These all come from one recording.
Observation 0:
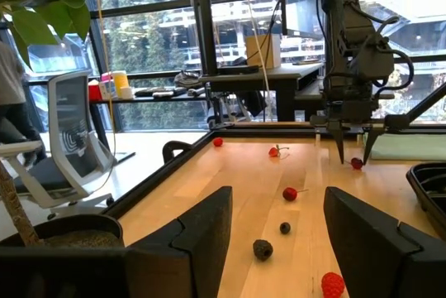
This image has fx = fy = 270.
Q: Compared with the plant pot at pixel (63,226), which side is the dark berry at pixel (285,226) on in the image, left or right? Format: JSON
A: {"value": "right"}
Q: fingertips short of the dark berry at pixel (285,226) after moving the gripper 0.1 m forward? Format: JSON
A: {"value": true}
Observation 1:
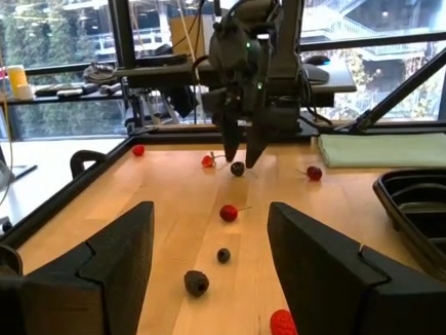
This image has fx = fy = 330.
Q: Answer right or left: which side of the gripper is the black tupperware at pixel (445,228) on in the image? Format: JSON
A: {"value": "right"}
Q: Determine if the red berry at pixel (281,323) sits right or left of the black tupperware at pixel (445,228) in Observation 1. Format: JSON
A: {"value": "left"}
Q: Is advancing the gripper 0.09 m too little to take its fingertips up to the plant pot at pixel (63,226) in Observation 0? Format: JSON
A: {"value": true}
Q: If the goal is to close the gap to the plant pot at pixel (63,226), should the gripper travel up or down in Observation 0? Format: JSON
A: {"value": "down"}
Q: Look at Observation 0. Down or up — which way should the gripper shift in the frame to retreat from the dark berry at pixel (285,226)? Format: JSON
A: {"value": "up"}
